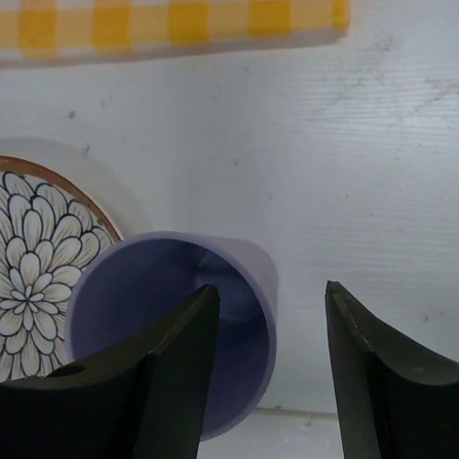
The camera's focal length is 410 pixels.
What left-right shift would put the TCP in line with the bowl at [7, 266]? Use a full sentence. Measured left/right from the fingertips, the bowl at [7, 266] sits 19.7 cm to the left.
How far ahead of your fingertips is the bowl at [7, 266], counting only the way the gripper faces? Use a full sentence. Ignoring sideways offset, the bowl at [7, 266] is ahead of the fingertips along the gripper's axis by 9.3 cm.
